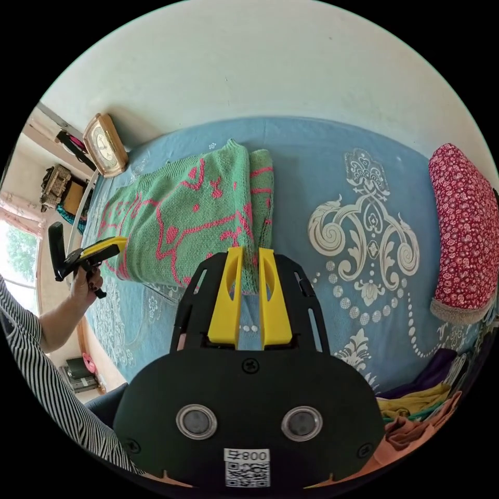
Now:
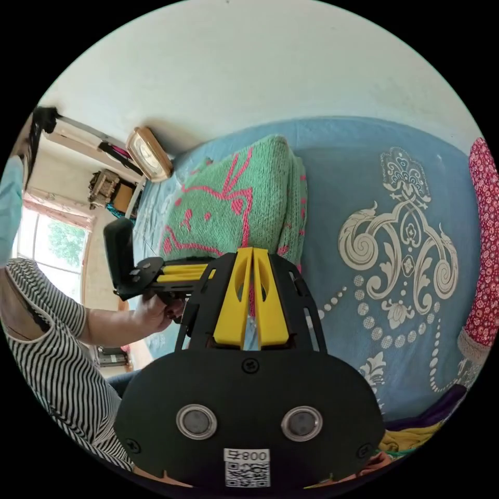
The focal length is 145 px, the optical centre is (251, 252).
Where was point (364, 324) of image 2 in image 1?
[341, 305]
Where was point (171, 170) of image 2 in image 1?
[126, 163]
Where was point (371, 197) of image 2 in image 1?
[336, 190]
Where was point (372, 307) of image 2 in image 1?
[346, 289]
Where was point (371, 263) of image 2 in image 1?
[340, 249]
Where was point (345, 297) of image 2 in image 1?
[320, 281]
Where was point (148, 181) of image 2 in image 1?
[101, 176]
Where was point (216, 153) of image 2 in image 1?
[177, 145]
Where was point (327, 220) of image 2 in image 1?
[296, 210]
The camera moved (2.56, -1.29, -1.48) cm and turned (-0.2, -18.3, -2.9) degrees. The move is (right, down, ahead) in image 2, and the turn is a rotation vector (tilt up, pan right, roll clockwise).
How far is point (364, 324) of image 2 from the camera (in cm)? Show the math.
Same point in image 1: (341, 305)
Lens distortion: too large to triangulate
Estimated depth ≈ 15.2 cm
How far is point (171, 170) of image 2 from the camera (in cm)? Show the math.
Same point in image 1: (126, 163)
Lens distortion: too large to triangulate
Estimated depth ≈ 61.5 cm
